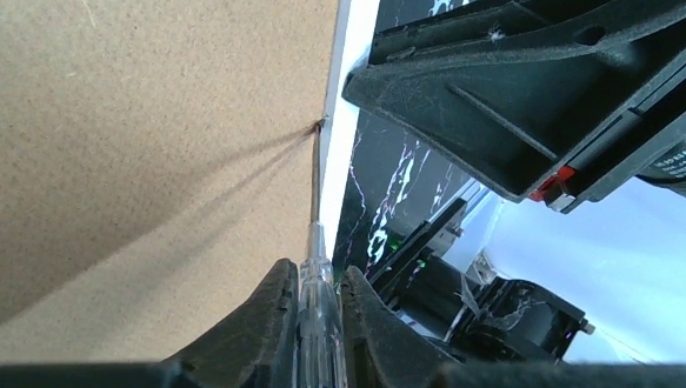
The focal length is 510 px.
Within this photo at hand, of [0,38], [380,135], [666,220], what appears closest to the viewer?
[0,38]

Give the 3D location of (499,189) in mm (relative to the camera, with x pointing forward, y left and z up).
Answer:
(197, -60, 1)

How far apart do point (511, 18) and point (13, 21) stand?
151mm

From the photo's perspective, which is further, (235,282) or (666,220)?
(666,220)

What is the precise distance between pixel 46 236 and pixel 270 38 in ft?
0.267

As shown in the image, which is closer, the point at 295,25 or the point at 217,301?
the point at 295,25

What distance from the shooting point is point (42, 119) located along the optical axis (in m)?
0.106

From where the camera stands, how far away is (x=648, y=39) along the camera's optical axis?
15.8 centimetres

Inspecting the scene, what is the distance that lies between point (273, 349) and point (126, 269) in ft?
0.280

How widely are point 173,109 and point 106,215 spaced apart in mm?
33

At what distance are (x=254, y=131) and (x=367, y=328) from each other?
3.64 inches

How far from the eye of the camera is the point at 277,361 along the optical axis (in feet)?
0.251

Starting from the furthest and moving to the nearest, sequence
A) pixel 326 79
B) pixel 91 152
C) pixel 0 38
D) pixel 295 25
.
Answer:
pixel 326 79 → pixel 295 25 → pixel 91 152 → pixel 0 38

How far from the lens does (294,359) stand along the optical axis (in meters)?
0.110

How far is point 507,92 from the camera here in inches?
7.01

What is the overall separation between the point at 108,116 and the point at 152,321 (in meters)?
0.080

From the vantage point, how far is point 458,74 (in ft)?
0.573

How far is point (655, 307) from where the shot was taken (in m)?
0.671

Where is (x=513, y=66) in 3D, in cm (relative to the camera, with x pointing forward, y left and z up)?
(17.2, -5.7, 4.2)

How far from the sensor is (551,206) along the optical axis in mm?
201

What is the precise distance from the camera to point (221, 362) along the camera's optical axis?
0.241 ft

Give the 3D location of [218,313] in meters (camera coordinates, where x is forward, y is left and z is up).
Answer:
(0.201, 0.050, -0.048)

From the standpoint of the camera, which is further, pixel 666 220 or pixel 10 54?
pixel 666 220
